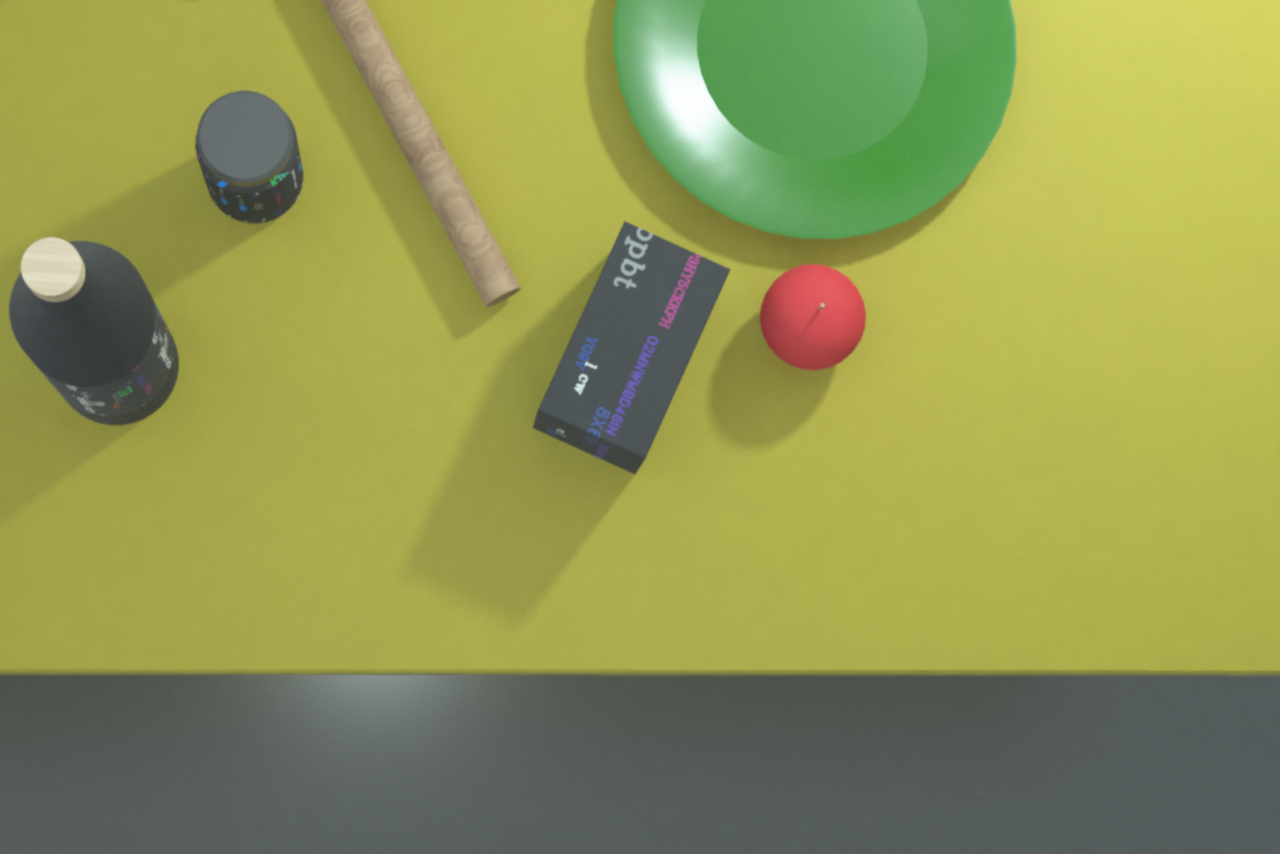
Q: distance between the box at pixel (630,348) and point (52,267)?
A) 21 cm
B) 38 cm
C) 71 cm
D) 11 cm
B)
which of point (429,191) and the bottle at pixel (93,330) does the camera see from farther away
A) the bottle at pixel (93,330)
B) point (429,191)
B)
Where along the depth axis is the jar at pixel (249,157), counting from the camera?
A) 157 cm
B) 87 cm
A)
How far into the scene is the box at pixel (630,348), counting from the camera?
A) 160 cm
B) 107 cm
A)
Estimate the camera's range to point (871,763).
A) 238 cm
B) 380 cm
A)
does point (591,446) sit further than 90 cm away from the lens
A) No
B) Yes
B)
